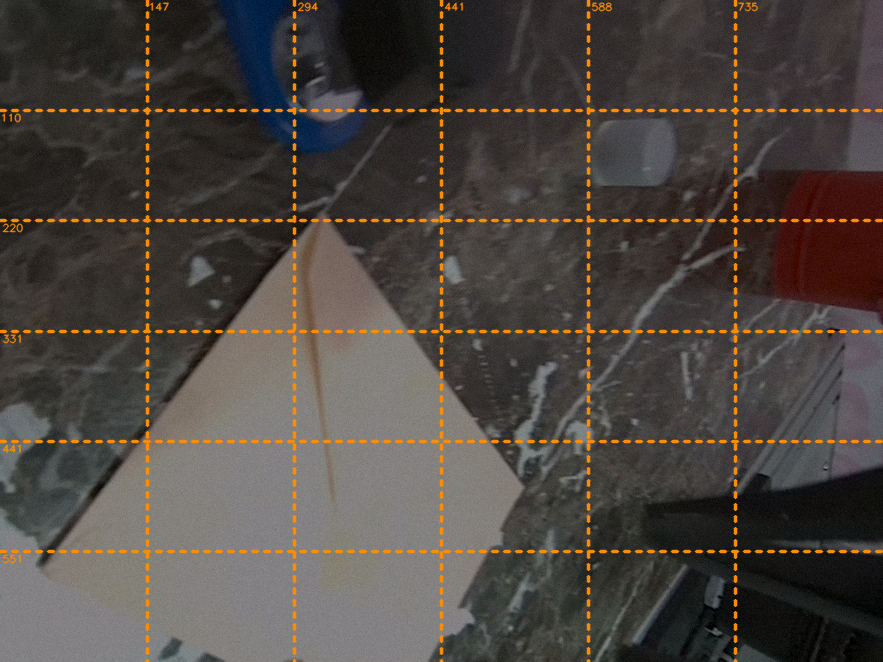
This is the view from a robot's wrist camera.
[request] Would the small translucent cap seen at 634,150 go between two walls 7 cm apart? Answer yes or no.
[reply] yes
